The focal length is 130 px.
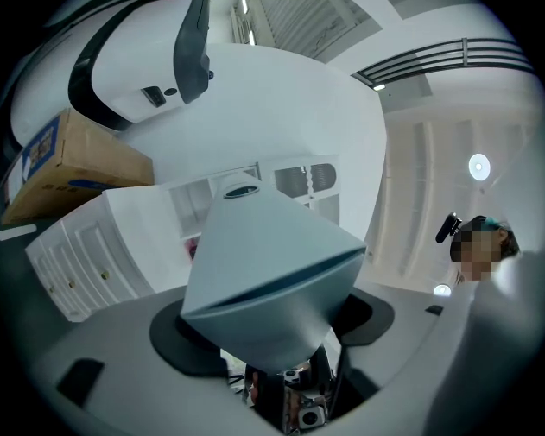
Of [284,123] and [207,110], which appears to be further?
[284,123]

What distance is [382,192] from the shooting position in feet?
12.896

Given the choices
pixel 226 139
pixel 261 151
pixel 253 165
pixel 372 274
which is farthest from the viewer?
pixel 372 274

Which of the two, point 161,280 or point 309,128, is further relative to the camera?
point 309,128

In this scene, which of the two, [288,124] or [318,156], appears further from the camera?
[288,124]

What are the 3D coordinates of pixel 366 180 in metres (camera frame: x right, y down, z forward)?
(1.322, -0.532, 1.555)

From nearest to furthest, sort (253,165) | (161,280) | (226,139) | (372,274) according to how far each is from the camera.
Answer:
(161,280) < (253,165) < (226,139) < (372,274)

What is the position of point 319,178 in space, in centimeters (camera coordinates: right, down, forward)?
(33.2, -28.4, 87.5)

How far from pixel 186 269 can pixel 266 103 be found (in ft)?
4.177

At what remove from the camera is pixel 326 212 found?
3.928ft

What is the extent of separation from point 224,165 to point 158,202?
0.489m

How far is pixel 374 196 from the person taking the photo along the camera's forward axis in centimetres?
176.2

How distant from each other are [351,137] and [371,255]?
5.301 m

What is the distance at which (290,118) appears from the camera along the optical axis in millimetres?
937

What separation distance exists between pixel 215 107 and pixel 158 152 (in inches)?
19.26

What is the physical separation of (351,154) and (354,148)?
12.1cm

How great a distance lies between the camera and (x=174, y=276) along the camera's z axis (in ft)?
1.473

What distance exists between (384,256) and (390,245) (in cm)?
56.4

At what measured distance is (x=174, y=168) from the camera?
684 millimetres

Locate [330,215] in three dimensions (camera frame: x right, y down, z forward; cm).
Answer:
(54.6, -2.4, 116.9)

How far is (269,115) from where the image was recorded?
864mm

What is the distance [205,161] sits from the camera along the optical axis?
0.765 meters

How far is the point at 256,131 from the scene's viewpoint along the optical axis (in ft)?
2.823
